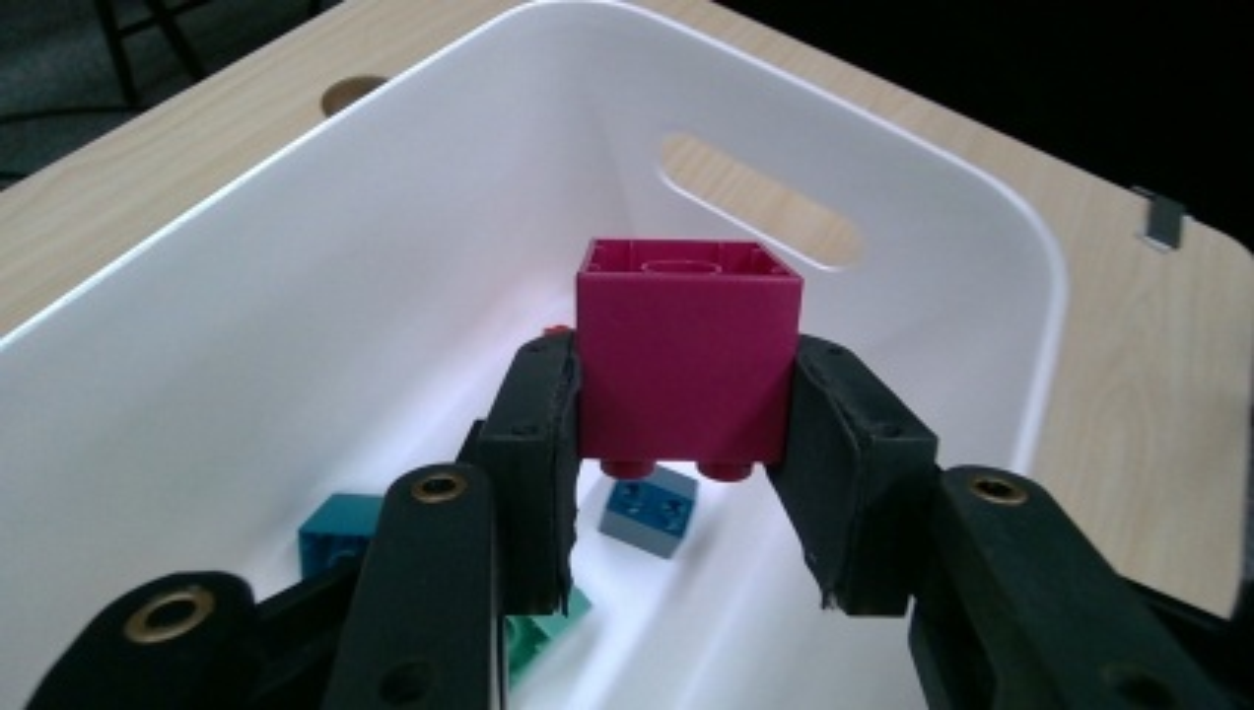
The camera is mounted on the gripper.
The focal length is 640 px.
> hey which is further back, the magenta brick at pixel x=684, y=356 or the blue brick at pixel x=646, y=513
blue brick
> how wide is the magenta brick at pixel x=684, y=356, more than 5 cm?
No
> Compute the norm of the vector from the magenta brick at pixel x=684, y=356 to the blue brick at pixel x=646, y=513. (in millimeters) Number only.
165
